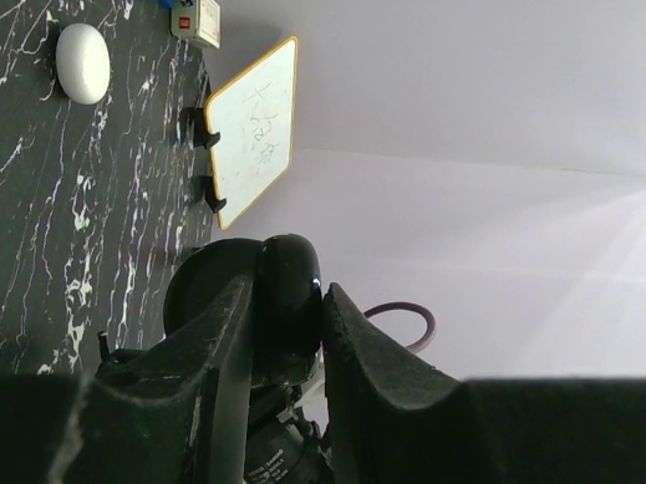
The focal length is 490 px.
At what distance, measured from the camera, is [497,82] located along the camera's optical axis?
2.735 feet

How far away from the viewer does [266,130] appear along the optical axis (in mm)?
816

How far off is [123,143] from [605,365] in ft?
2.877

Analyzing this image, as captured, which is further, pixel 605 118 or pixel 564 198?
pixel 564 198

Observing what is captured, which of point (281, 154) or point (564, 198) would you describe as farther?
point (564, 198)

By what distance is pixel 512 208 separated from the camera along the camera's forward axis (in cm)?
101.1

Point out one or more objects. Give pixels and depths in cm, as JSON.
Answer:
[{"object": "glossy black case", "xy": [291, 273], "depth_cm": 13.9}]

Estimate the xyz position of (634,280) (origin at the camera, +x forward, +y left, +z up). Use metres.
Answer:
(0.960, -0.592, -0.073)

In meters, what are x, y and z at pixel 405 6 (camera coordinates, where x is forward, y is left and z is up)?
(0.692, -0.117, 0.336)

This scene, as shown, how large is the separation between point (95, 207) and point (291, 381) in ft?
0.935

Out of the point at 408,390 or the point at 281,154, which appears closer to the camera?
the point at 408,390

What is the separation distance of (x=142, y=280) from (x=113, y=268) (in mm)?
88

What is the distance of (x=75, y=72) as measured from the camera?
28.6 centimetres

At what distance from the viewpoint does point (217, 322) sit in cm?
10.5

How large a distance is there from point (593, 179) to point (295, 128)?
636 mm

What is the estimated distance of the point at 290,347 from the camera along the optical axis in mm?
135

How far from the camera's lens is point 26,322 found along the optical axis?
0.898 feet

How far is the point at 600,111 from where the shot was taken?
88.9 cm
